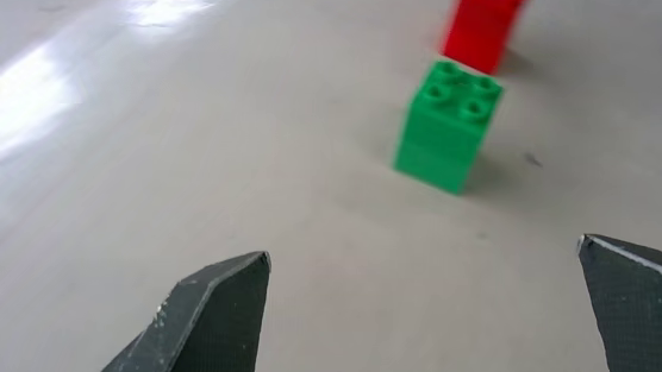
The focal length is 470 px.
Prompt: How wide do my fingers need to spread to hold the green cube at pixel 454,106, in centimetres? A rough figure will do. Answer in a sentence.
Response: The real width of the green cube at pixel 454,106 is roughly 3 cm.

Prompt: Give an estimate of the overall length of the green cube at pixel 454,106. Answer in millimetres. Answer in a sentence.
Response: At full length, the green cube at pixel 454,106 measures close to 45 mm.

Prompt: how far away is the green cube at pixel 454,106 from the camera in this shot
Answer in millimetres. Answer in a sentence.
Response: The distance between the lens and the green cube at pixel 454,106 is 178 mm.

